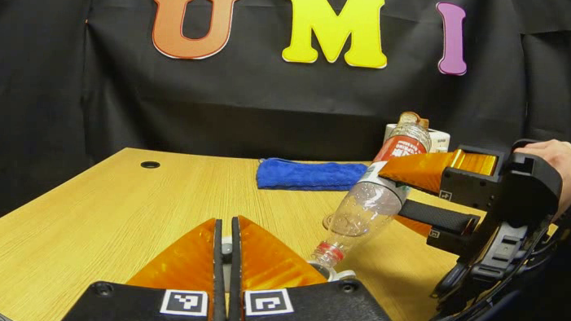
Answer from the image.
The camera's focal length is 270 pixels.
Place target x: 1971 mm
What's the depth to the spot at pixel 331,17? In centimeters, please.
Around 70.8 centimetres.
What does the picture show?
A hand-held gripper with orange fingers holds a tilted clear plastic bottle over a wooden table, with a folded blue cloth behind it and another gripper's orange fingers in the foreground.
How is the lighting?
Bright and fairly even
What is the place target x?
1971 mm
distance from camera to the blue cloth located at 309,173? In centimeters, please.
The depth is 64.0 centimetres.
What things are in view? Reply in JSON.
["plastic bottle", "blue cloth", "grippers with orange fingers", "wooden table", "black curtain", "colourful letters", "white object behind the bottle", "hand"]
The spot at pixel 273,48 is how far from the camera? In centimeters, please.
Depth: 72.2 centimetres.
Ranking the spot at pixel 207,32 and the white box located at 437,138 by distance from the camera, which comes out farther?
I'd go with the spot at pixel 207,32.
